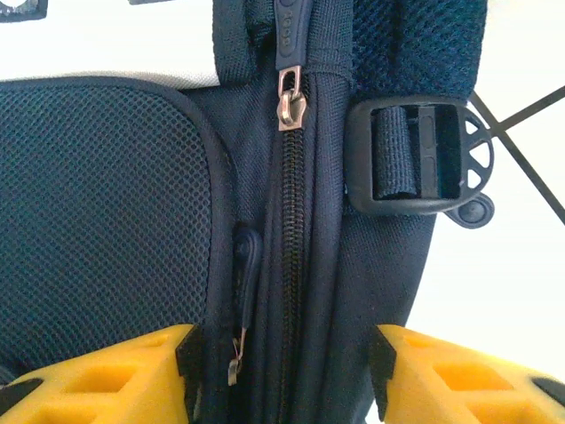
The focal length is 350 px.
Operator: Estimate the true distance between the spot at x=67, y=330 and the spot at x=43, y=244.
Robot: Around 2.9 centimetres, point to point.
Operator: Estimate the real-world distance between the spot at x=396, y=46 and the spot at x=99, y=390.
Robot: 11.2 centimetres
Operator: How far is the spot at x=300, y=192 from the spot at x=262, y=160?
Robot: I get 1.9 centimetres.
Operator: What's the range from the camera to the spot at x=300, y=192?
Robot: Approximately 10.0 centimetres.
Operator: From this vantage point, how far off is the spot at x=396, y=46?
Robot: About 10.0 centimetres.
